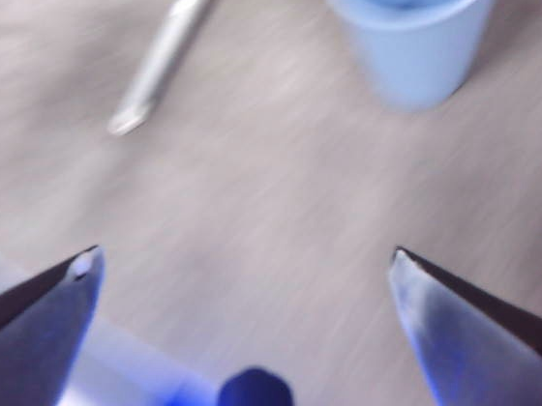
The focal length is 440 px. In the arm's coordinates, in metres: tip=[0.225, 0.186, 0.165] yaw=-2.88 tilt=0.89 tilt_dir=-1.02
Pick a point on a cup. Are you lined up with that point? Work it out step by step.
Cup: pixel (415, 19)
Where the gripper would land if lowered straight down: (329, 325)
Gap right in the image ~ 0.066 m
Gap up in the image ~ 0.114 m
Image right, in the arm's axes = (cos(yaw), sin(yaw)) = (cos(-2.88), sin(-2.88)) = (-0.966, -0.259)
Image up, in the arm's axes = (-sin(yaw), cos(yaw)) = (0.259, -0.966)
Move = gap right * image right + gap up * image up = 0.066 * (-0.966, -0.259) + 0.114 * (0.259, -0.966) = (-0.034, -0.127) m
New position = tip + move = (0.225, 0.186) + (-0.034, -0.127) = (0.191, 0.059) m
Distance to move = sqrt((-0.034)**2 + (-0.127)**2) = 0.131 m
Lined up (within 0.02 m)? 0.131 >= 0.02, so no
